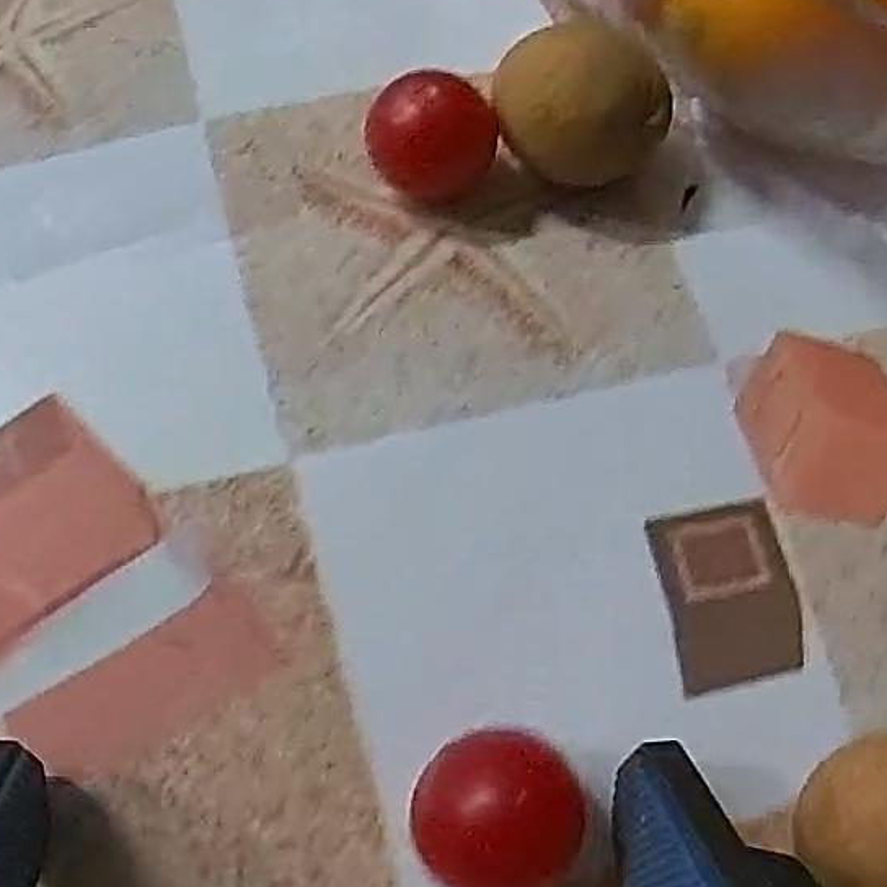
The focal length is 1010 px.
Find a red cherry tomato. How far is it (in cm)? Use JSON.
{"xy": [503, 816], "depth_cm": 10.8}
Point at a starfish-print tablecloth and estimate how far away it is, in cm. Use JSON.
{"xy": [26, 229], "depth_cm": 15.2}
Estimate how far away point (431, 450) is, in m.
0.138
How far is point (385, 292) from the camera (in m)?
0.147
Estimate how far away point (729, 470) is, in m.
0.137
